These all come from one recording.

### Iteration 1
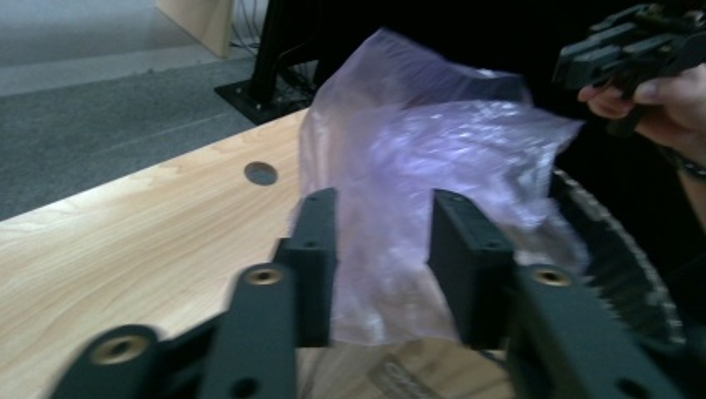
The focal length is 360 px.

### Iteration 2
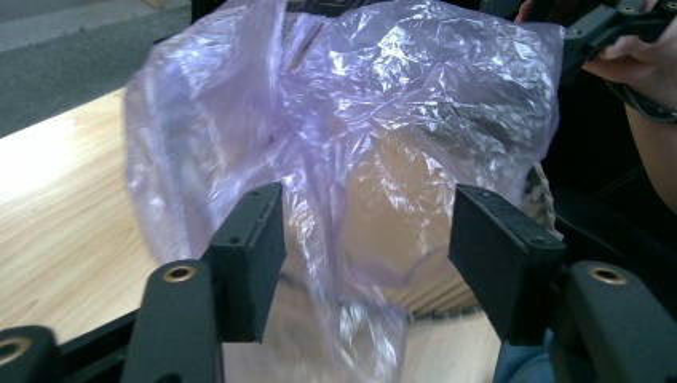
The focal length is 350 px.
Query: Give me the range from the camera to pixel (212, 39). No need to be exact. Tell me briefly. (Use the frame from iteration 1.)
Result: That's 6 feet.

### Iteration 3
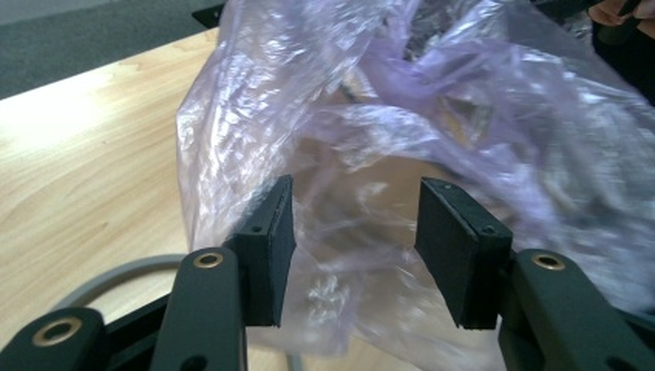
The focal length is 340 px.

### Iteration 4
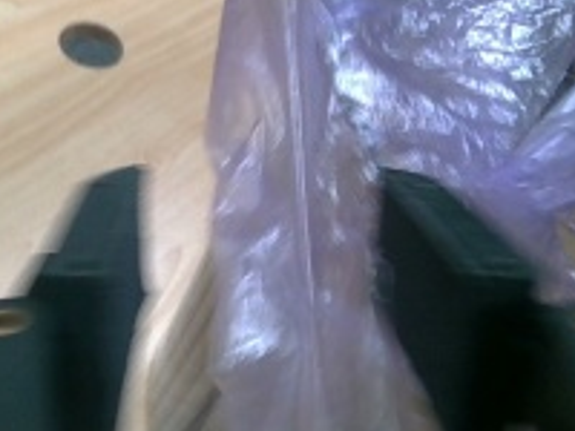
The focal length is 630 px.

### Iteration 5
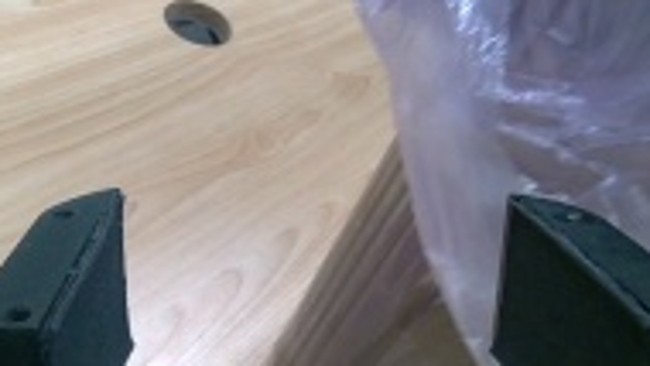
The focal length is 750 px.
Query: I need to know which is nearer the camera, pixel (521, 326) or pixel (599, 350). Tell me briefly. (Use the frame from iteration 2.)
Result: Pixel (599, 350) is in front.

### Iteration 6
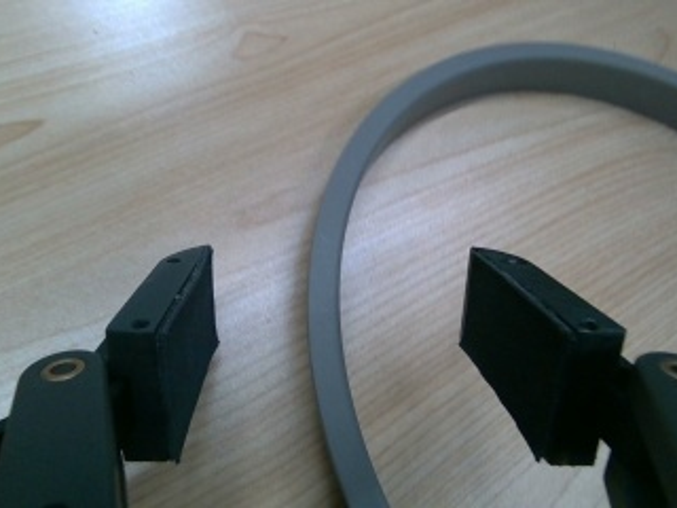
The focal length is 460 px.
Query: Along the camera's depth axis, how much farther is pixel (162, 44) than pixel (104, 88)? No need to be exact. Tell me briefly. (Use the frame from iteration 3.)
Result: Pixel (162, 44) sits 3 feet further back.
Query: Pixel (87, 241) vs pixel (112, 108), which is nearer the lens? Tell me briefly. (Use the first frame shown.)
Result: Pixel (87, 241) is closest.
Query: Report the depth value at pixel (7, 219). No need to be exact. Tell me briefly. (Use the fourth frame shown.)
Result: Maybe 1 foot.
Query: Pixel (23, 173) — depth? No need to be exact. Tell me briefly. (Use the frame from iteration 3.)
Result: I'd say 1 foot.
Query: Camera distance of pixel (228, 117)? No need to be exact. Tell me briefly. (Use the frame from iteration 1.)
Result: Estimated at 5 feet.
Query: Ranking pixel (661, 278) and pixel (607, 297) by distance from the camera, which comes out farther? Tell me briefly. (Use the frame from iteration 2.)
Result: pixel (661, 278)
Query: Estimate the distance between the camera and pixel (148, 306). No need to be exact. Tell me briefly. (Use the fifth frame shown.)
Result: Maybe 1 foot.
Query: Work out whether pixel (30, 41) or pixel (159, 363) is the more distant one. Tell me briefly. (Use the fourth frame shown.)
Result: Pixel (30, 41), I'd say.
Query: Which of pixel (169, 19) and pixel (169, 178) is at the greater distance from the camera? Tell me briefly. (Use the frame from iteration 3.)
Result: That's pixel (169, 19).
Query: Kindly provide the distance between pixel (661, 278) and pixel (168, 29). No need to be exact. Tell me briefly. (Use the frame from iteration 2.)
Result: Best guess: 6 feet.
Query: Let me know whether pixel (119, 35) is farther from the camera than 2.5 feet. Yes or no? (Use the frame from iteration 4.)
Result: No.
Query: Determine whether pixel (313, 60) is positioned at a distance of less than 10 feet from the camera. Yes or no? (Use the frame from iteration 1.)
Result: Yes.
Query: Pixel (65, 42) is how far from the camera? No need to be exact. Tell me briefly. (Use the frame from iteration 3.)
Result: It's roughly 4 feet from the lens.
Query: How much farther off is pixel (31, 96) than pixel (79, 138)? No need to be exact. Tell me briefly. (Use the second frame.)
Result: 3 feet more distance.
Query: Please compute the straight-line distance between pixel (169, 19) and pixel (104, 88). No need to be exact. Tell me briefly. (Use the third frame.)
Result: They're about 5 feet apart.
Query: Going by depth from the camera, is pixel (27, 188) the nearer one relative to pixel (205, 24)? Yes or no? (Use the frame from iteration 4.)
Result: Yes.
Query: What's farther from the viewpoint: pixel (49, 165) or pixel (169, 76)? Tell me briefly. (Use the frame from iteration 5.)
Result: Pixel (169, 76) sits farther back.
